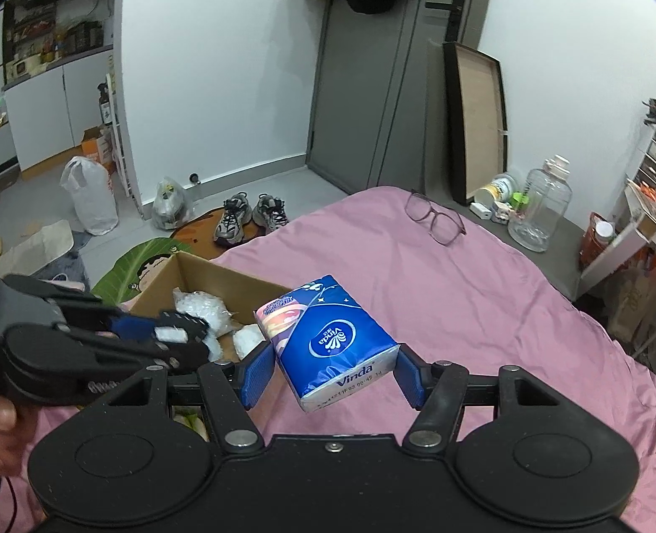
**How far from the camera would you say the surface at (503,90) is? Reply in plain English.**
78.9 centimetres from the camera.

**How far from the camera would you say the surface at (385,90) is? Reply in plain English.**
114.3 centimetres from the camera.

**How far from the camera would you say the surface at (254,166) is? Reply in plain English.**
148.6 centimetres from the camera.

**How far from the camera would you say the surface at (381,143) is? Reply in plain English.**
128.4 centimetres from the camera.

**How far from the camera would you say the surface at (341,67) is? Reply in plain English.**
125.0 centimetres from the camera.

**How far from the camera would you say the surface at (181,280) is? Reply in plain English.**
34.6 centimetres from the camera.

